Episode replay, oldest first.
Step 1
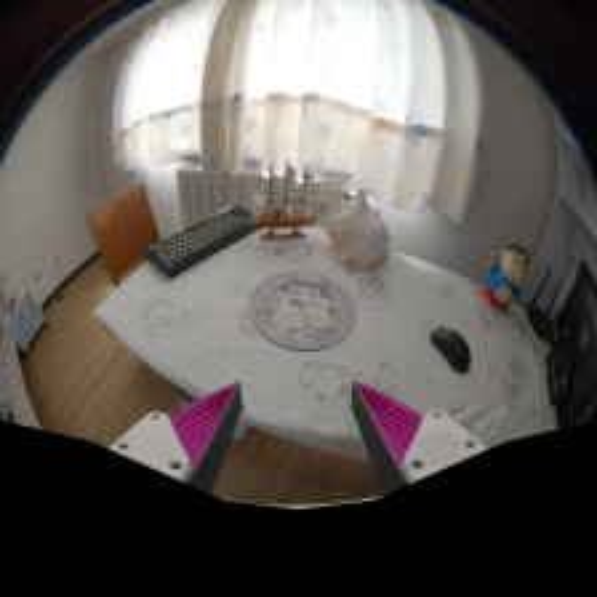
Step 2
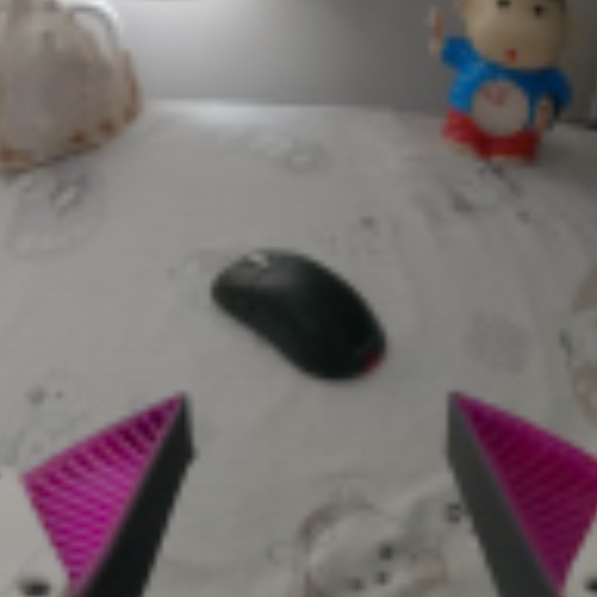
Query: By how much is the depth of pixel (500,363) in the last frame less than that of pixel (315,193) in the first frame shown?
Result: 26.0 cm
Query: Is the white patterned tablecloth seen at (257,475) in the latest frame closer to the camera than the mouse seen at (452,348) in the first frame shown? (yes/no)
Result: yes
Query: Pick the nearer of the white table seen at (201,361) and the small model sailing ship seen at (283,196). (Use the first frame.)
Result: the white table
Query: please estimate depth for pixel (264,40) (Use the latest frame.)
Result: ~80.3 cm
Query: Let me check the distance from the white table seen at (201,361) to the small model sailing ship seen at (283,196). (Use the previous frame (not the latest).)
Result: ~46.0 cm
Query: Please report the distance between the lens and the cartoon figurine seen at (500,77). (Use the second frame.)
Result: ~50.1 cm
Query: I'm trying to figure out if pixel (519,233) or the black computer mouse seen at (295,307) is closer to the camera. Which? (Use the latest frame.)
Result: the black computer mouse seen at (295,307)
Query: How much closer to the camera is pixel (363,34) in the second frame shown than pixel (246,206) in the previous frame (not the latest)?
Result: 17.1 cm
